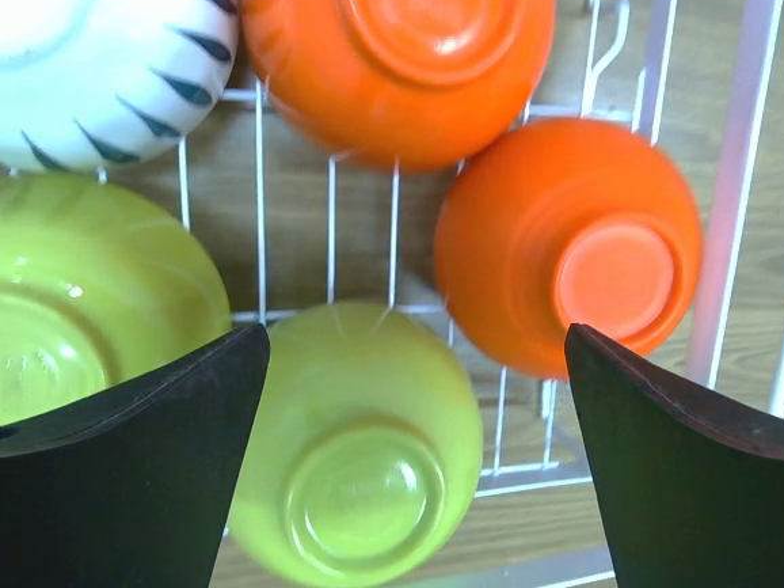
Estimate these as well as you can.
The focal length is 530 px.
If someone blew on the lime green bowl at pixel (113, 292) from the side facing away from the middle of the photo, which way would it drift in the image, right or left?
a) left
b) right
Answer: b
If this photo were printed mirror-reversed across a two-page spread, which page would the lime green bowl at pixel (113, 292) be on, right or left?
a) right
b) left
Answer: a
